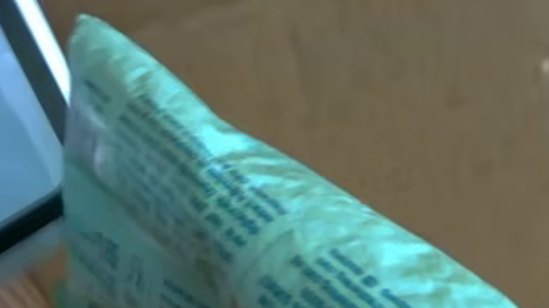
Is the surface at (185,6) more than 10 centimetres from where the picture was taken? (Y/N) Y
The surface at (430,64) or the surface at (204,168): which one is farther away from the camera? The surface at (430,64)
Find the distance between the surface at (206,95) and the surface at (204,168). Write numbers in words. Twelve centimetres
